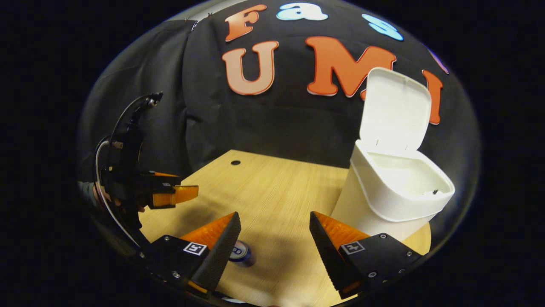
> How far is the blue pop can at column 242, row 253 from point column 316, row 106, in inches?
24 inches
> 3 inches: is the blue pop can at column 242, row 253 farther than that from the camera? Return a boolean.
true
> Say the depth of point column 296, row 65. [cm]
43 centimeters
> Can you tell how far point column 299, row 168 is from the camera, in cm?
62 centimeters
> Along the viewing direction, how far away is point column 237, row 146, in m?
0.83 meters
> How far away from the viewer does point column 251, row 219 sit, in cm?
35 centimeters
